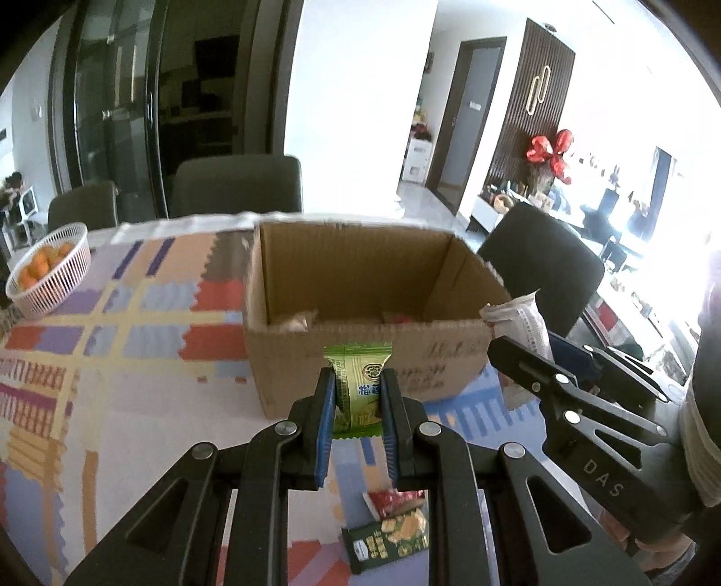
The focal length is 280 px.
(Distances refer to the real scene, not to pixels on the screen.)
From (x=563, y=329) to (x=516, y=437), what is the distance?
46.1cm

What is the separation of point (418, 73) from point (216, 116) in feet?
8.227

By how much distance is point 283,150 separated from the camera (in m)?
1.144

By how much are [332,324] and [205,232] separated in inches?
14.83

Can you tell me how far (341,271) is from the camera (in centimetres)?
32.8

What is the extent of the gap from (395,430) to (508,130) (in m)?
2.713

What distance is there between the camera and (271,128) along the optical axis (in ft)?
3.540

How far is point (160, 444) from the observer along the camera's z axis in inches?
8.57

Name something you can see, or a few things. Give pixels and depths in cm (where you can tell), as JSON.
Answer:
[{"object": "green snack packet", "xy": [358, 388], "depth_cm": 11.6}, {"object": "red packet", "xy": [394, 501], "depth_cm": 21.0}, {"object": "dark green packet", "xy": [388, 541], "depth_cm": 18.3}, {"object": "bench", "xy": [113, 406]}]

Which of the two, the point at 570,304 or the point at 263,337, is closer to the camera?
the point at 263,337

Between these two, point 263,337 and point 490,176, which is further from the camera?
point 490,176

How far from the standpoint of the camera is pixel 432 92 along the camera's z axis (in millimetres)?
2827

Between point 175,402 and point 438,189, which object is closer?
point 175,402

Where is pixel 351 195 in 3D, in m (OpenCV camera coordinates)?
(-0.028, -0.590, 1.391)

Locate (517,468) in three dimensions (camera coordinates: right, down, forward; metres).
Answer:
(0.044, 0.045, 0.057)

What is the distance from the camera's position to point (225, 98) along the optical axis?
2.282 m

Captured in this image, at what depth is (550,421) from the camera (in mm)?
85

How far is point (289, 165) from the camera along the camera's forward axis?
0.663m
